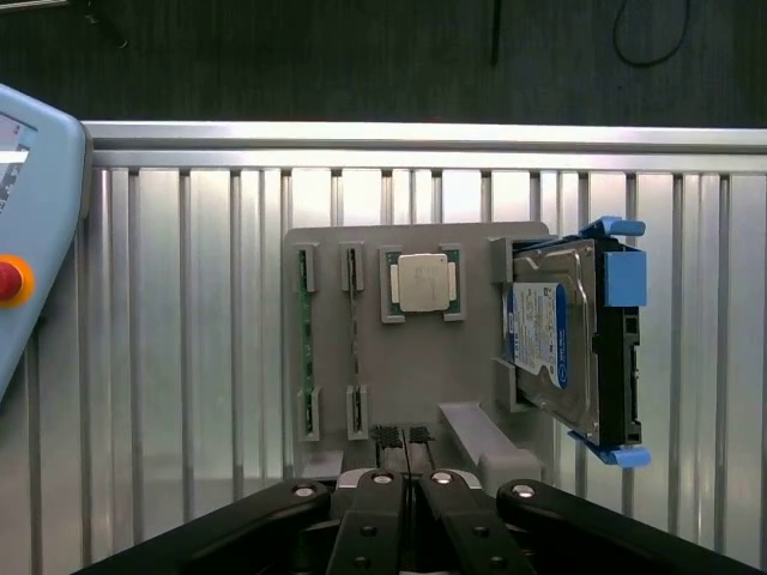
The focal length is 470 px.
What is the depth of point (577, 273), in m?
0.240
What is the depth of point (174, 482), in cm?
37.2
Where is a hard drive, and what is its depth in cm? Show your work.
Location: (577, 292)
Opposite edges: (570, 428), (577, 236)
Size in pixels = sqrt((577 - 570)^2 + (428 - 236)^2) = 192 px
True size: about 10.3 cm
Distance = focal length * true size / size in pixels = 470 * 10.3 / 192 = 25.2 cm
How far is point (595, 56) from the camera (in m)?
1.250
